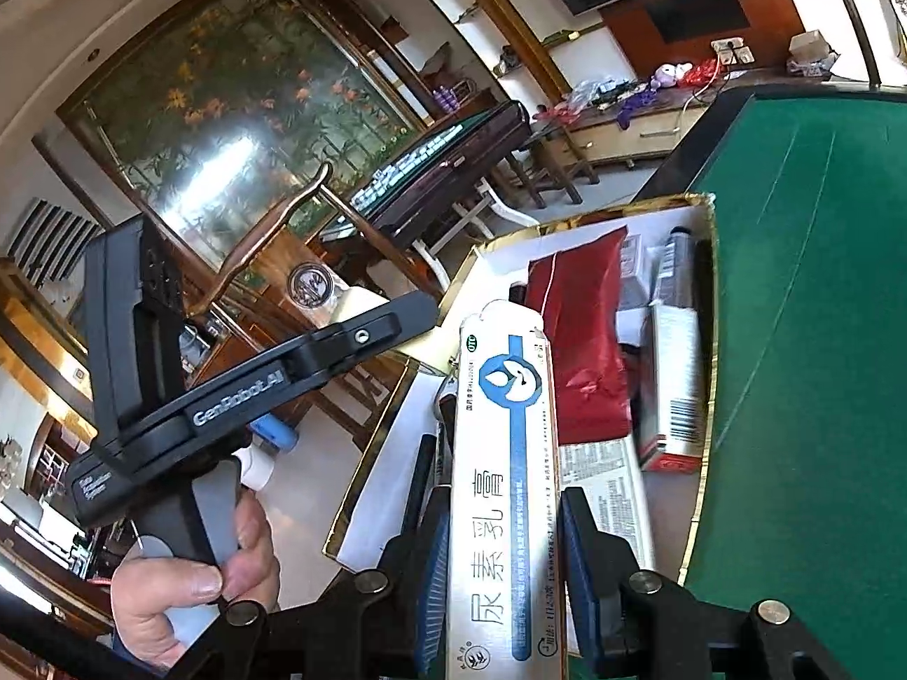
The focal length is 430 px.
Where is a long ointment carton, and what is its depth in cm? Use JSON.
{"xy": [506, 529], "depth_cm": 10.5}
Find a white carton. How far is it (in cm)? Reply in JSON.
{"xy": [677, 382], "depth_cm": 19.9}
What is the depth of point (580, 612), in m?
0.079
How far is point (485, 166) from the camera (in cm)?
147.9
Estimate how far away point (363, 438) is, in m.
0.940
